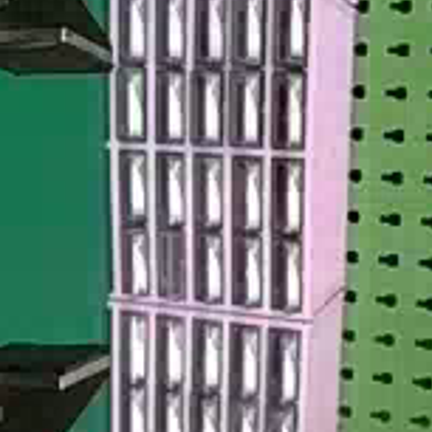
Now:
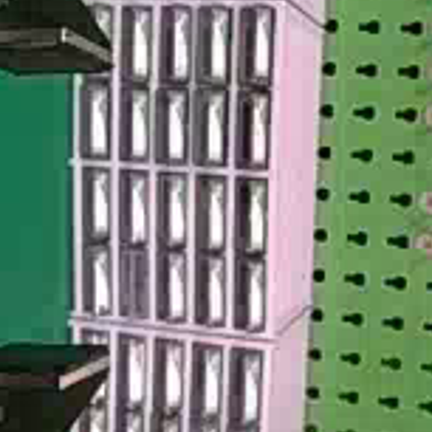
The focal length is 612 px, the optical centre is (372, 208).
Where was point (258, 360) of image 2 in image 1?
[295, 339]
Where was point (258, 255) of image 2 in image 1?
[294, 236]
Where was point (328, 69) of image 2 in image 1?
[360, 49]
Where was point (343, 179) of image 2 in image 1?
[375, 160]
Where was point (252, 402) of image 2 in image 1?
[290, 380]
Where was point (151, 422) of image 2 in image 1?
[190, 400]
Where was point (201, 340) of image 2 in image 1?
[239, 320]
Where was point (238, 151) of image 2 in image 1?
[274, 131]
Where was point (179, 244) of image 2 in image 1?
[216, 225]
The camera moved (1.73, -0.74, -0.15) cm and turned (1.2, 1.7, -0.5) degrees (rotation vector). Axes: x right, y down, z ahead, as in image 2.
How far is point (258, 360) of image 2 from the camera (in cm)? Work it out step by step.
Same point in image 1: (295, 339)
Lens distortion: small
Without the rotation = (295, 339) rotated by (-1.2, -1.7, 0.5) degrees = (275, 352)
Disparity in x = 275 - 258 = 17 px
Pixels from centre = 275 - 372 = -97 px
Depth = (focal length * move right - pixels from centre * move ahead) / disparity = (612 * 1.73 - (-97) * (-0.15)) / 17 = (1058.76 - 14.55) / 17 = 1044.21 / 17 = 61.4 cm
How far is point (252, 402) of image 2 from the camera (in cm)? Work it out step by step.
Same point in image 1: (290, 380)
Lens distortion: small
Without the rotation = (290, 380) rotated by (-1.2, -1.7, 0.5) degrees = (269, 394)
Disparity in x = 269 - 252 = 17 px
Pixels from centre = 269 - 372 = -103 px
Depth = (focal length * move right - pixels from centre * move ahead) / disparity = (612 * 1.73 - (-103) * (-0.15)) / 17 = (1058.76 - 15.45) / 17 = 1043.31 / 17 = 61.4 cm
